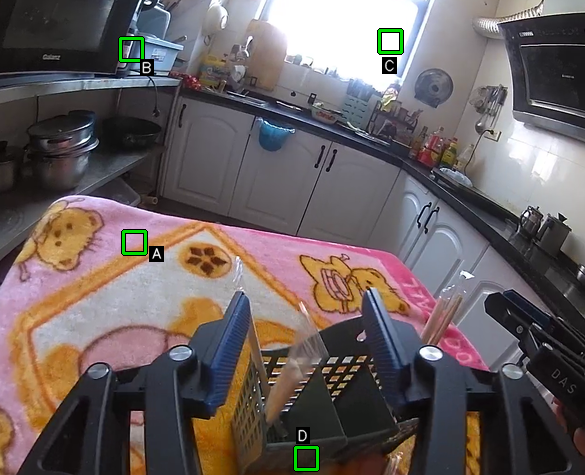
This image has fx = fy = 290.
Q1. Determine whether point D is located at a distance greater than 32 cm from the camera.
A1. no

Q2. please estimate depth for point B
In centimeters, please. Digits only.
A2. 70.4

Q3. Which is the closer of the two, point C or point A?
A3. point A

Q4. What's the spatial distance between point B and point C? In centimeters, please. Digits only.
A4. 179.3

